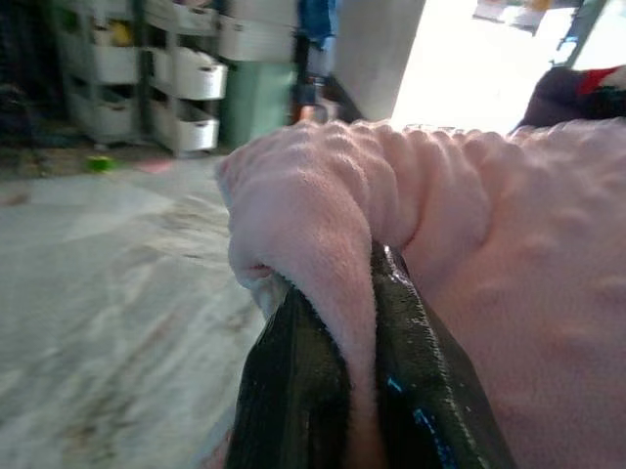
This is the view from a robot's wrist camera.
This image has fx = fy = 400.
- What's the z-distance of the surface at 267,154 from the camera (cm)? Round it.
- Close to 11 cm.
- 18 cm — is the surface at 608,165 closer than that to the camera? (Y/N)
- Y.
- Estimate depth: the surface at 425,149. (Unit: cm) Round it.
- 13 cm, roughly.
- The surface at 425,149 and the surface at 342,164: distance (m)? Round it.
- About 0.05 m.
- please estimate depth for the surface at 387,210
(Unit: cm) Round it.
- 11 cm.
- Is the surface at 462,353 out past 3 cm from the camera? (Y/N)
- Y.
